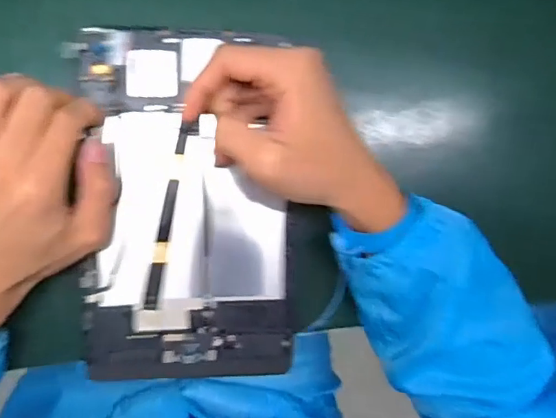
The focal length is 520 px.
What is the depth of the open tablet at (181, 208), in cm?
38.3
